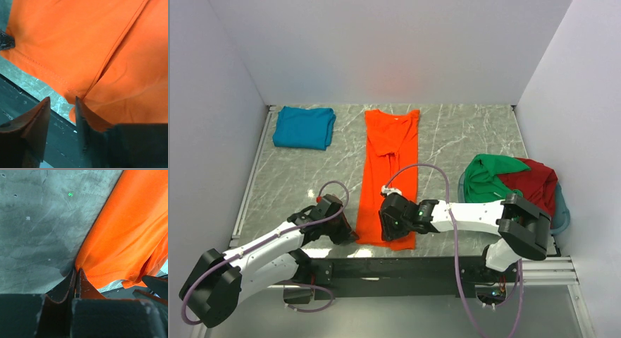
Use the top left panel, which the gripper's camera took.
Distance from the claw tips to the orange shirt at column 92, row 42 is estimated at 68mm.
